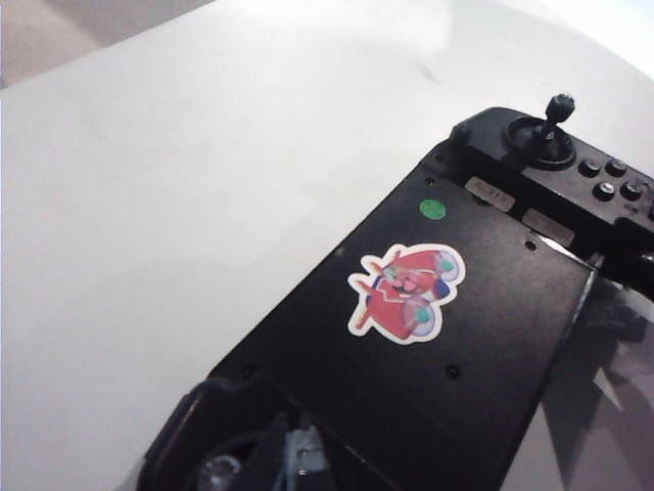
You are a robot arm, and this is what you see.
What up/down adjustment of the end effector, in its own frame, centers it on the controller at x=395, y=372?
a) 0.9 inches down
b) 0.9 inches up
a
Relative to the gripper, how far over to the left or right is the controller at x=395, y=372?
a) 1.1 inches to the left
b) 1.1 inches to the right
b
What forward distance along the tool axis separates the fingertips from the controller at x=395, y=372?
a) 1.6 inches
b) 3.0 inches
a
